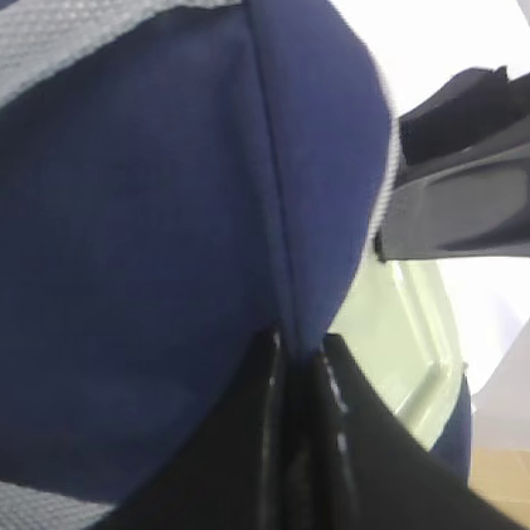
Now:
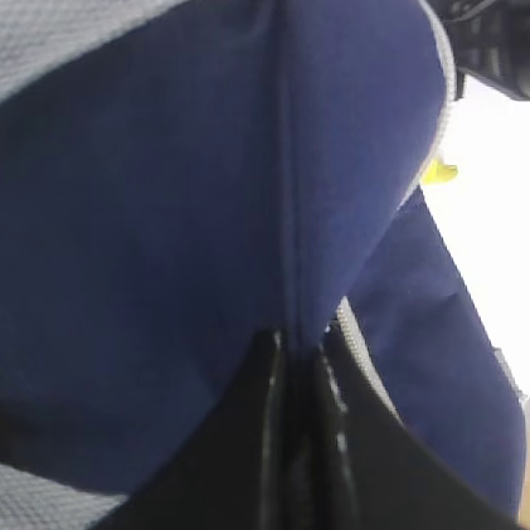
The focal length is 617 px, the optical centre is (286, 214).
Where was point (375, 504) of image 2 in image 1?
on the gripper
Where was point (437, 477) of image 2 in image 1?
on the gripper
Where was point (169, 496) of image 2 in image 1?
on the gripper
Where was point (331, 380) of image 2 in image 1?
on the gripper
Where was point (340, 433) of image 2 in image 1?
on the gripper
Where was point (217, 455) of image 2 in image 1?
on the gripper
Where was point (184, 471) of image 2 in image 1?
on the gripper
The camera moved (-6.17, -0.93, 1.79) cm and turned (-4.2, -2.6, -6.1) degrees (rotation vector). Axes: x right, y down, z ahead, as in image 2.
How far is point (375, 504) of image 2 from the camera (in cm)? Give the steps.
In image 1: it moves with the camera, so can't triangulate
Depth: about 6.6 cm
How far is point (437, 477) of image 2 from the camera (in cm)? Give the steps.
In image 1: it moves with the camera, so can't triangulate
Depth: about 7.2 cm
